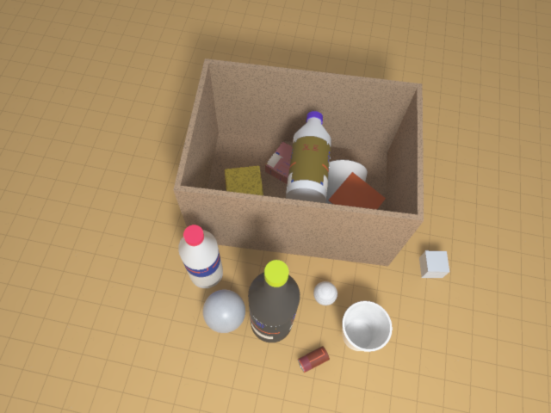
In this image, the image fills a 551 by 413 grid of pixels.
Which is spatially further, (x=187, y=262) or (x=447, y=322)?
(x=447, y=322)

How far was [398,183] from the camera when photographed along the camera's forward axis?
2.885 ft

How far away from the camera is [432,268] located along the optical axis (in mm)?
876

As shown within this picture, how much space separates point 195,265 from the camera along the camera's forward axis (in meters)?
0.767

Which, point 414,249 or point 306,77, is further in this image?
point 414,249

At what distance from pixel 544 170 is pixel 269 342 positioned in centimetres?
68.3

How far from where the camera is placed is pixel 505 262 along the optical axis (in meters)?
0.927

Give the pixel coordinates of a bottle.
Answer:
(310, 162)

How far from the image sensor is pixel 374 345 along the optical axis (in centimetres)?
81.1

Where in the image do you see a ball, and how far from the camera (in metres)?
(224,311), 0.799 metres

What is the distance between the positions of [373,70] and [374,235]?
1.622ft

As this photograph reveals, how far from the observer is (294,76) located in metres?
0.837

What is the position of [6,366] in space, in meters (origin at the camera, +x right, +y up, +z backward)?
(-0.461, -0.274, -0.822)

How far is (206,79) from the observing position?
0.827m

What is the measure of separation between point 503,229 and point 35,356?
0.904 meters

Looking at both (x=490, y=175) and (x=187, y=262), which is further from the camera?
(x=490, y=175)

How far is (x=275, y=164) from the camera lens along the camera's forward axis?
96.9 centimetres

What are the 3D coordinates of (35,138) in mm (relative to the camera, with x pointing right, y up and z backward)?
(-508, 145, -1015)

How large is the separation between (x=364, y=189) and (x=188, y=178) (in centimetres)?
32.7
